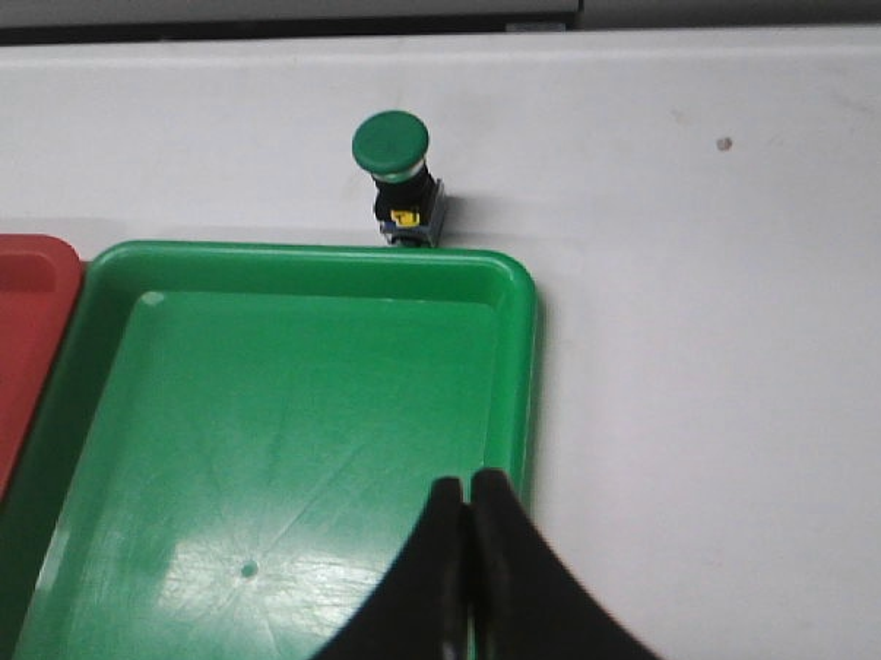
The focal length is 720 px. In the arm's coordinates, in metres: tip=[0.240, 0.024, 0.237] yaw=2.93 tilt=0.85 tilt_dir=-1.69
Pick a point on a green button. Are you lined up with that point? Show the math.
Green button: at (390, 142)
Going straight down, the gripper lands at: (536, 649)
Error right in the picture ≈ -0.053 m
Error up in the picture ≈ 0.220 m
Picture right, in the arm's axes = (cos(yaw), sin(yaw)) = (cos(2.93), sin(2.93)) = (-0.978, 0.210)
Picture up, in the arm's axes = (-sin(yaw), cos(yaw)) = (-0.210, -0.978)
Move = error right × picture right + error up × picture up = -0.053 × (-0.978, 0.210) + 0.220 × (-0.210, -0.978) = (0.006, -0.226) m
New position = tip + move = (0.240, 0.024) + (0.006, -0.226) = (0.246, -0.202) m
Length of the move = √(0.006² + (-0.226)²) = 0.226 m
Lined up (within 0.02 m)? 0.226 ≥ 0.02, so no
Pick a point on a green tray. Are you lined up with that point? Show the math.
Green tray: at (257, 408)
Going straight down, the gripper lands at: (536, 649)
Error right in the picture ≈ -0.138 m
Error up in the picture ≈ 0.118 m
Picture right, in the arm's axes = (cos(yaw), sin(yaw)) = (cos(2.93), sin(2.93)) = (-0.978, 0.210)
Picture up, in the arm's axes = (-sin(yaw), cos(yaw)) = (-0.210, -0.978)
Move = error right × picture right + error up × picture up = -0.138 × (-0.978, 0.210) + 0.118 × (-0.210, -0.978) = (0.110, -0.144) m
New position = tip + move = (0.240, 0.024) + (0.110, -0.144) = (0.350, -0.120) m
Length of the move = √(0.110² + (-0.144)²) = 0.181 m
Lined up (within 0.02 m)? 0.181 ≥ 0.02, so no
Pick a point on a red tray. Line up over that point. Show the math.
Red tray: at (40, 269)
Going straight down, the gripper lands at: (536, 649)
Error right in the picture ≈ -0.265 m
Error up in the picture ≈ 0.201 m
Picture right, in the arm's axes = (cos(yaw), sin(yaw)) = (cos(2.93), sin(2.93)) = (-0.978, 0.210)
Picture up, in the arm's axes = (-sin(yaw), cos(yaw)) = (-0.210, -0.978)
Move = error right × picture right + error up × picture up = -0.265 × (-0.978, 0.210) + 0.201 × (-0.210, -0.978) = (0.217, -0.252) m
New position = tip + move = (0.240, 0.024) + (0.217, -0.252) = (0.457, -0.228) m
Length of the move = √(0.217² + (-0.252)²) = 0.333 m
Lined up before the move (within 0.02 m)? 0.333 ≥ 0.02, so no
